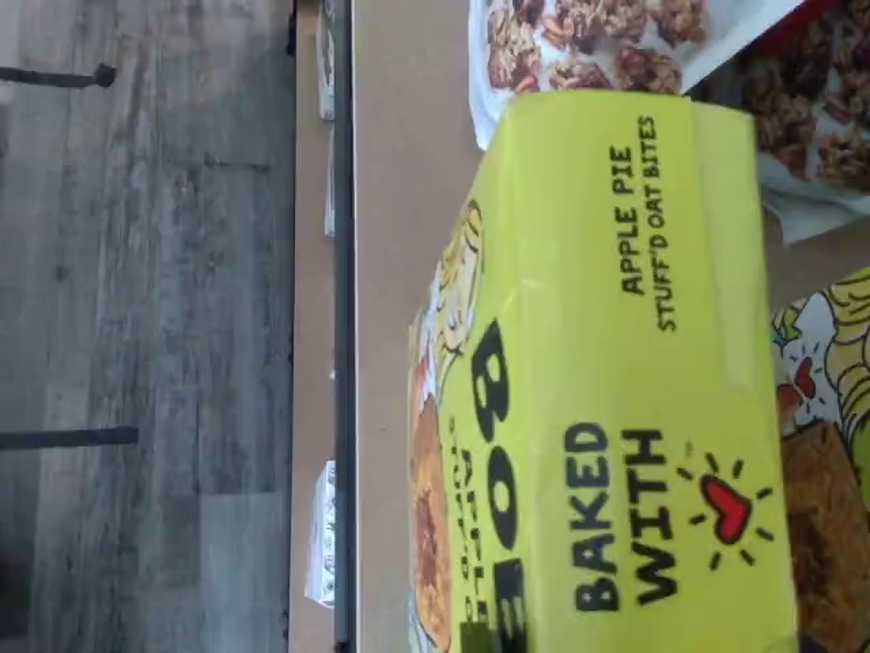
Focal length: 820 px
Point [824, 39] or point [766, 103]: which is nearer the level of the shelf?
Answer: point [766, 103]
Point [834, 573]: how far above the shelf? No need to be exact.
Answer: approx. 7 cm
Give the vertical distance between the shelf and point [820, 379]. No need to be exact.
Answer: approx. 7 cm
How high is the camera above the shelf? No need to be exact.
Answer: approx. 28 cm
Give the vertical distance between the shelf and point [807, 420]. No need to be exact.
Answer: approx. 6 cm
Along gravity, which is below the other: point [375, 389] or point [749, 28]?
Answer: point [375, 389]
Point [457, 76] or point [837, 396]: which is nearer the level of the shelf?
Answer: point [457, 76]
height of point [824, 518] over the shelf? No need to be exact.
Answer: approx. 6 cm
